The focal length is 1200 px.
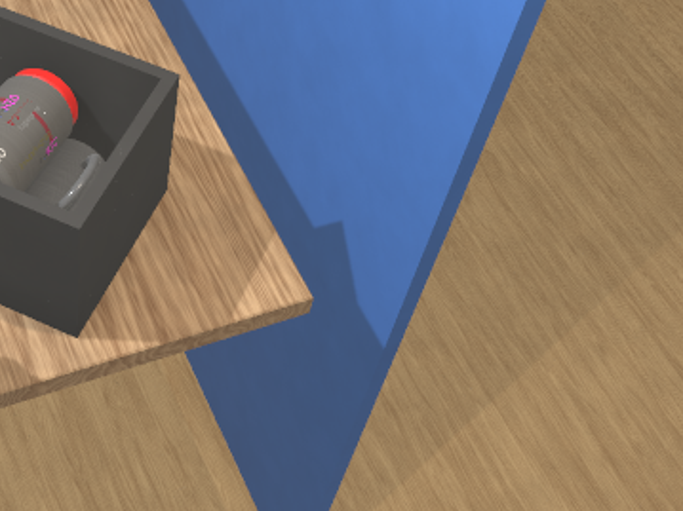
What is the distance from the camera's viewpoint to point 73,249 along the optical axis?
3.237 feet

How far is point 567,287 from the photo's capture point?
229.4cm

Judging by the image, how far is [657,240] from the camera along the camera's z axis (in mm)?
2402

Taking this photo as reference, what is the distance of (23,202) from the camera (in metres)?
0.966

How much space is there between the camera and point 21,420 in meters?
1.922
